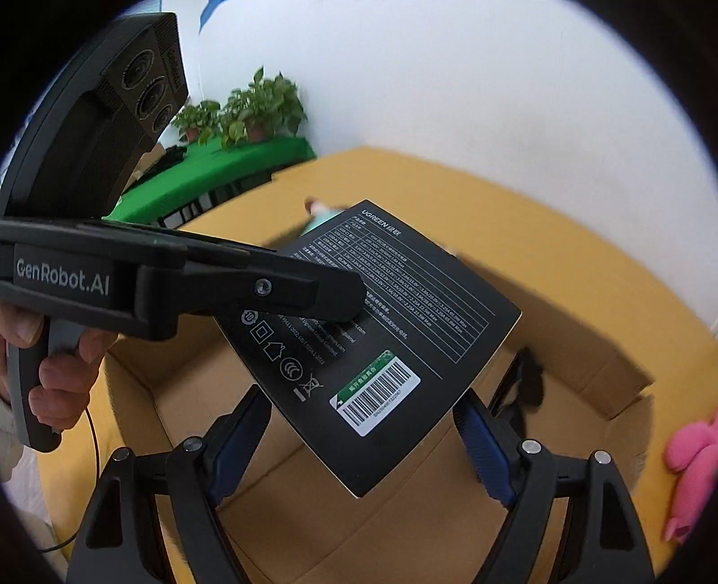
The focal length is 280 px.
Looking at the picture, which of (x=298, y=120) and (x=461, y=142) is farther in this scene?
(x=298, y=120)

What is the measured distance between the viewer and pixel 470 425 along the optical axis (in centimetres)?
9.6

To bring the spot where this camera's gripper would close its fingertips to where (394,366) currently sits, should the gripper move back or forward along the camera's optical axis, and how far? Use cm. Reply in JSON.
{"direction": "back", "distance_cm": 2.8}

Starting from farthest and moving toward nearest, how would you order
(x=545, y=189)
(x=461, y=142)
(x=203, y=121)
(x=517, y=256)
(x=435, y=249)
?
(x=203, y=121) → (x=461, y=142) → (x=545, y=189) → (x=517, y=256) → (x=435, y=249)

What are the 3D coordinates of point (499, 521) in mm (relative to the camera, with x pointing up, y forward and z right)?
(-186, 166, 122)

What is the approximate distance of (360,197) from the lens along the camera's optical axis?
0.56 m

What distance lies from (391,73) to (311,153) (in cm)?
55.5

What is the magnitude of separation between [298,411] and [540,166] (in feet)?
2.45

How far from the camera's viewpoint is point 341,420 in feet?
0.30

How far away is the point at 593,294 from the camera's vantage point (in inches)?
13.82

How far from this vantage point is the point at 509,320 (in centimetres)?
11.1

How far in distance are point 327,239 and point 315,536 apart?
22.8 centimetres

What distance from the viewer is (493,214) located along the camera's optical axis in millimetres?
510

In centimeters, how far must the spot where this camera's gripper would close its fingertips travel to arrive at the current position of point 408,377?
3.6

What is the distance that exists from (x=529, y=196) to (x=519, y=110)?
0.765ft

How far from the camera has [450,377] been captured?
0.10 m

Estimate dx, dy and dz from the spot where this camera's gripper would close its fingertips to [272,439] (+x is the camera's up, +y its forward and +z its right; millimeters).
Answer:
(-85, 102, -85)

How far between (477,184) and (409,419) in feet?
2.30

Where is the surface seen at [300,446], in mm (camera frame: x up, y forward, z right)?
(-125, 227, -55)

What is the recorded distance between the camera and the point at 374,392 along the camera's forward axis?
0.319ft

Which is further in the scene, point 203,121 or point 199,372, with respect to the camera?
point 203,121

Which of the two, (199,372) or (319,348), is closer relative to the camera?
(319,348)

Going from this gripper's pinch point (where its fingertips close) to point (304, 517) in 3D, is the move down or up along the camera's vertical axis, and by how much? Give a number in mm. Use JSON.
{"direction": "down", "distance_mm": 139}

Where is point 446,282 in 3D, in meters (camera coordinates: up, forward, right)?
(0.012, 0.119, 0.038)

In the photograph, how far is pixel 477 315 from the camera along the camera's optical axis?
0.11 meters

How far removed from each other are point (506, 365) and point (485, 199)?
0.45 m

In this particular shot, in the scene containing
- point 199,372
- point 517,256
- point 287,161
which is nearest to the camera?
point 199,372
